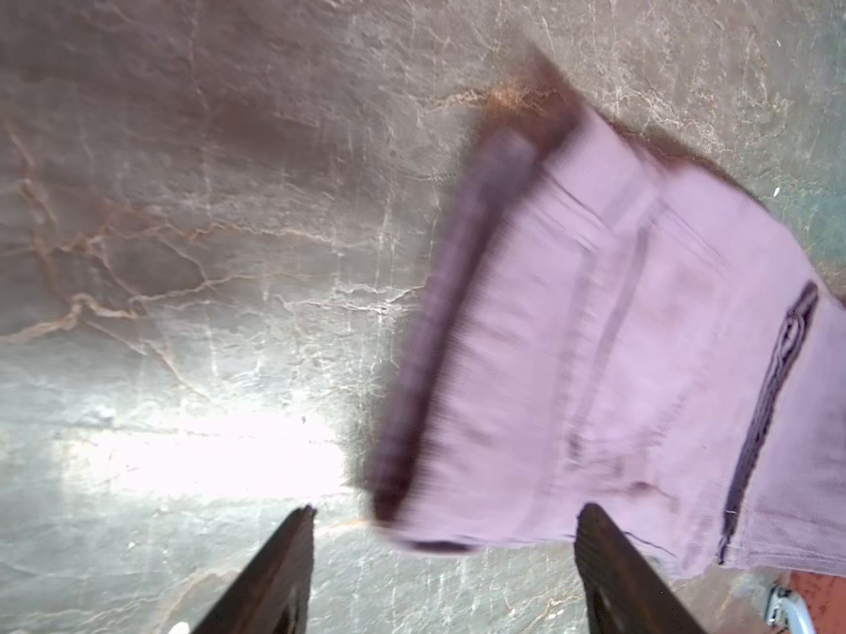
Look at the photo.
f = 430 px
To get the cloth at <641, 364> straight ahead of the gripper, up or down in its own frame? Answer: Down.
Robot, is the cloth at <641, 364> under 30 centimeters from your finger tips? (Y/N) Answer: Y.
